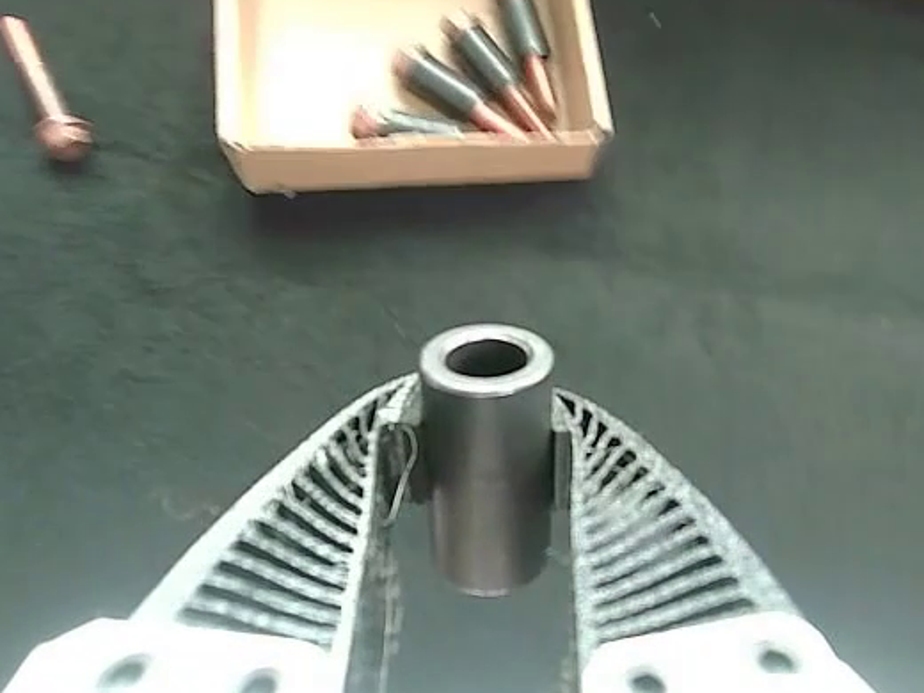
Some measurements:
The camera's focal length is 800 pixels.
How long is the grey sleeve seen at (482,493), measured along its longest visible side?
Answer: Roughly 43 millimetres.
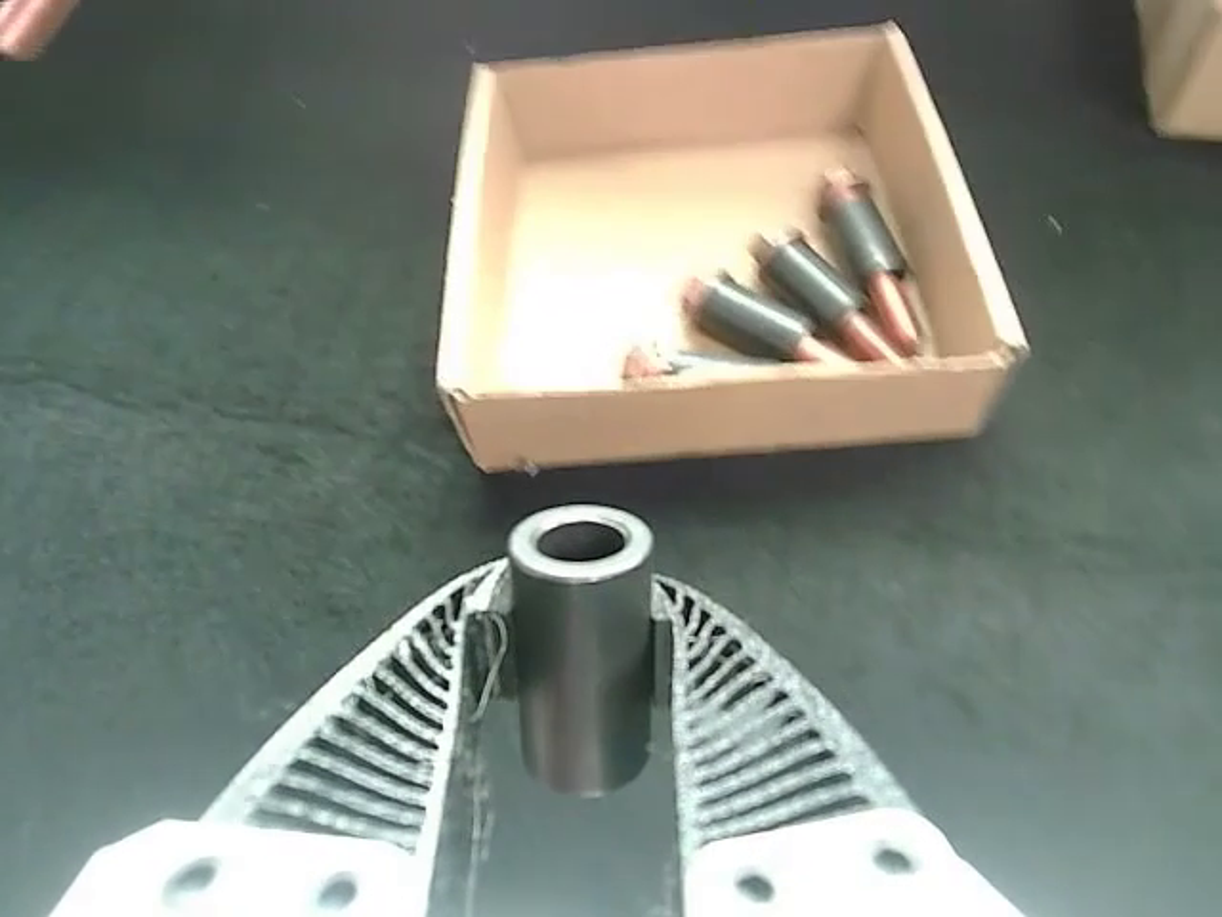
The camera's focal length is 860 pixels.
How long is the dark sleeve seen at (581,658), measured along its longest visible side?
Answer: Roughly 42 millimetres.
